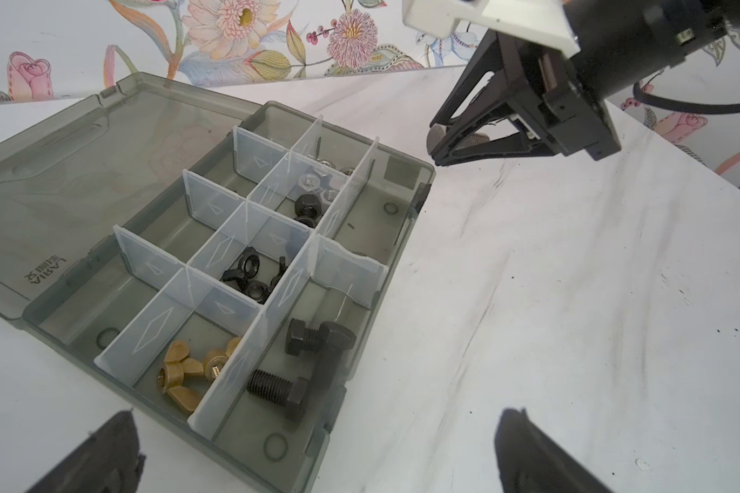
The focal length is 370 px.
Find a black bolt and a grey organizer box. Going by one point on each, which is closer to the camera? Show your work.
Black bolt: at (286, 392), depth ≈ 24.0 cm
Grey organizer box: at (91, 226), depth ≈ 32.5 cm
Comparison: 24.0 < 32.5
Closer to the camera: black bolt
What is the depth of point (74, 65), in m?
0.466
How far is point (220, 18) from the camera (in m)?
0.498
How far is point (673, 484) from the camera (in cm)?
25.0
